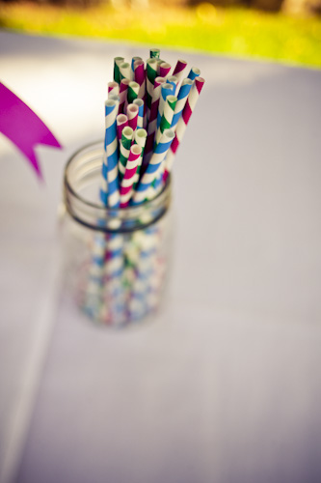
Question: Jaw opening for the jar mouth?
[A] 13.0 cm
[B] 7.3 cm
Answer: [B]

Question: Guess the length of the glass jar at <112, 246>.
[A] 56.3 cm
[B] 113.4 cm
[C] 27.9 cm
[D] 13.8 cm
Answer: [D]

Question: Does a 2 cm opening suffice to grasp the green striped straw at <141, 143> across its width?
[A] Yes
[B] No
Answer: [A]

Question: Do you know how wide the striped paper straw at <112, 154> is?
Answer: 0.7 cm

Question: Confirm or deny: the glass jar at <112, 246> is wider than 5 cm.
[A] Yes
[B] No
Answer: [A]

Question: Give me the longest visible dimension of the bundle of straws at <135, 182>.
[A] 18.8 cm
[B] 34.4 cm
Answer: [A]

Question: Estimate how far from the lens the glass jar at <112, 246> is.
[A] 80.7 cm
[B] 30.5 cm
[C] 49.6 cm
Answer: [C]

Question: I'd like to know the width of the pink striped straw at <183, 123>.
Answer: 0.6 cm

